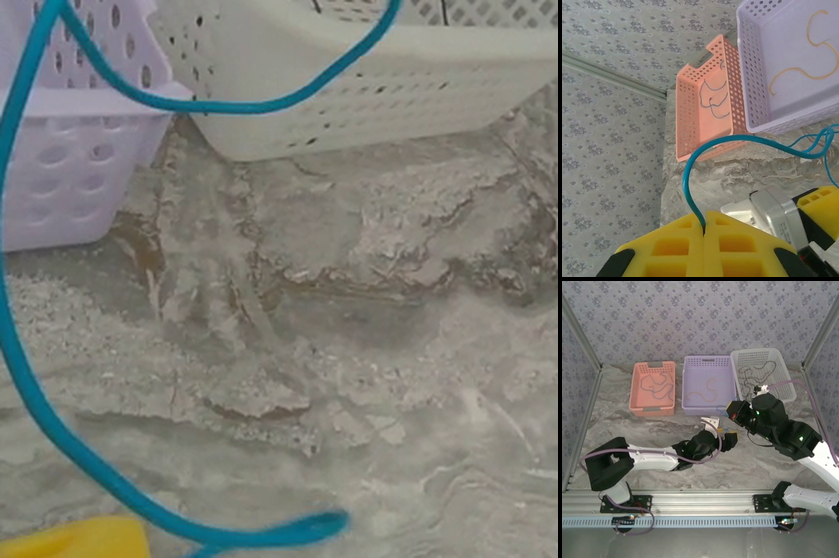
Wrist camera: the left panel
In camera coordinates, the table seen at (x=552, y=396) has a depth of 32.7 centimetres.
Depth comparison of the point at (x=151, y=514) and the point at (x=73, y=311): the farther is the point at (x=73, y=311).
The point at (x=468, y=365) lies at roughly 31.9 centimetres from the camera.
